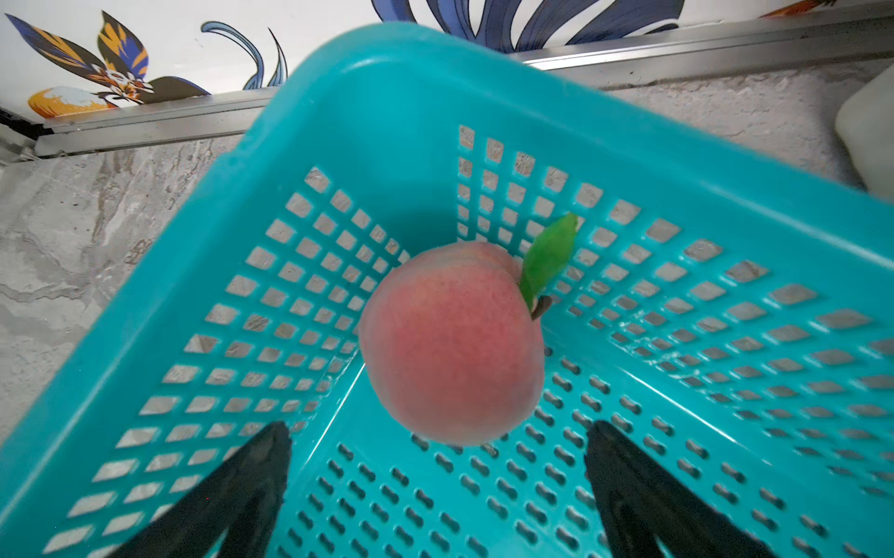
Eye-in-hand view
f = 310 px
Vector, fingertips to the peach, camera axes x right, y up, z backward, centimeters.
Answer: (0.4, 2.8, -0.4)
